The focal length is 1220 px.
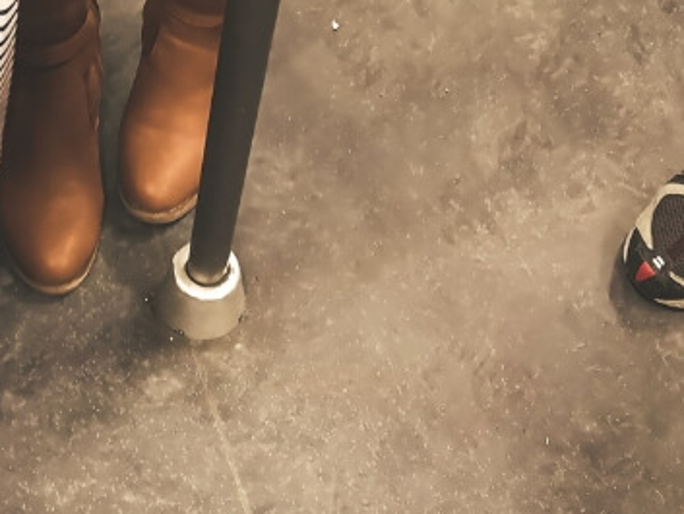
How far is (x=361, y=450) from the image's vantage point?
1.00 m

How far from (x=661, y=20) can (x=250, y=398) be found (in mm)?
589

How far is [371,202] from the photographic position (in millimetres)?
1119

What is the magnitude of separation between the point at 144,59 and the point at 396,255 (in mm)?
280

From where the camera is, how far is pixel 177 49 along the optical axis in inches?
39.6

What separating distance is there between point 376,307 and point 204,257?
0.19m

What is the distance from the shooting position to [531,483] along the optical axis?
1.01 m

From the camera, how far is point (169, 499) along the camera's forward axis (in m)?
0.95

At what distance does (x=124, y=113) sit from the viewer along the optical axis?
3.56ft

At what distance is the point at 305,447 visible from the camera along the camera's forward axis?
3.26ft

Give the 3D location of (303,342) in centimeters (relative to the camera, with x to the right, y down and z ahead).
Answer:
(-3, 7, 104)

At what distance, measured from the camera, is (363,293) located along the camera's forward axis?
3.52ft

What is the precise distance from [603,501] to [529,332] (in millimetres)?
157

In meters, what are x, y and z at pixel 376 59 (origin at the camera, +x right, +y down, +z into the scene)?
(0.03, -0.19, 1.20)

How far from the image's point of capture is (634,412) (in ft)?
3.46

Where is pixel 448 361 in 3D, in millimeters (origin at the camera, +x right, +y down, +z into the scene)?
(89, 90, 1053)
